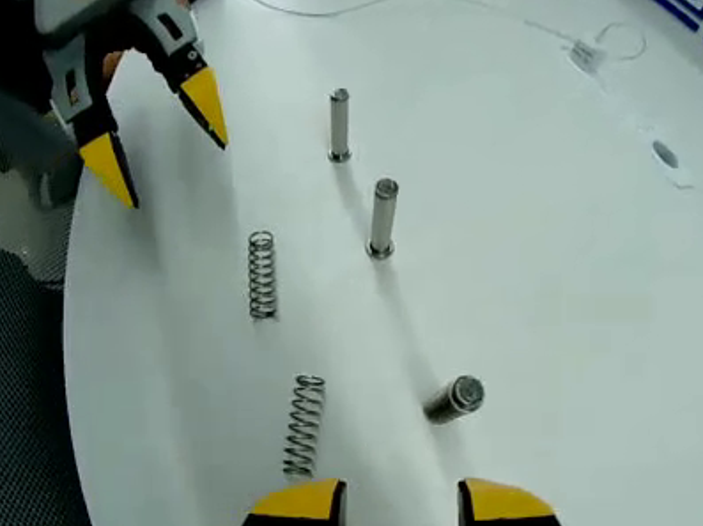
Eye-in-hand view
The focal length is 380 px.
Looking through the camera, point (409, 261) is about 9.0 inches away.
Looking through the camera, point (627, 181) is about 10.9 inches away.
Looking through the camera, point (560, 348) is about 7.9 inches away.
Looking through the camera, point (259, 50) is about 14.2 inches away.
